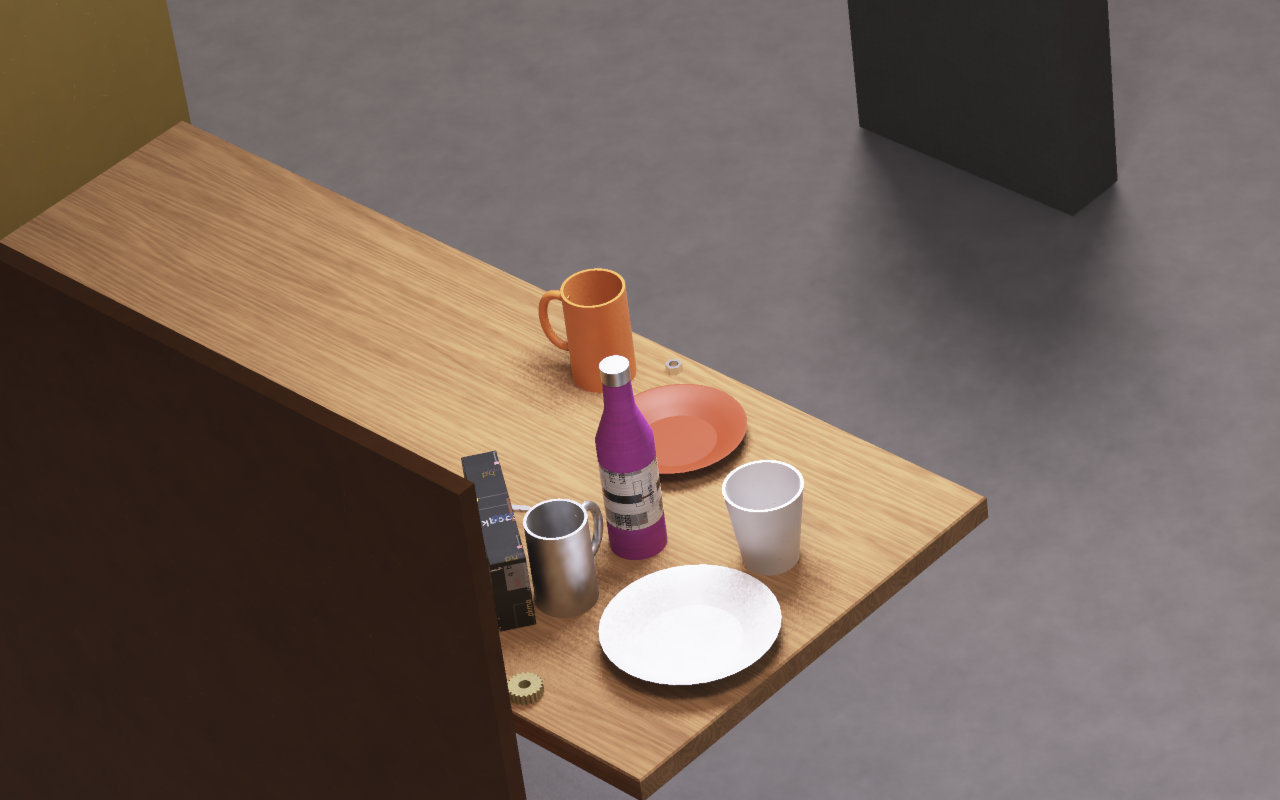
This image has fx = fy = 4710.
Prompt: In this image, which is closer: the spot at (683, 250) or the mug located at (563, 555)?
Response: mug located at (563, 555)

Prompt: What's the depth to the bottle located at (628, 468) (m)? Just the number.
Response: 4.77

Prompt: Would you say the spot at (565, 559) or the spot at (760, 74) is farther from the camera?
Response: spot at (760, 74)

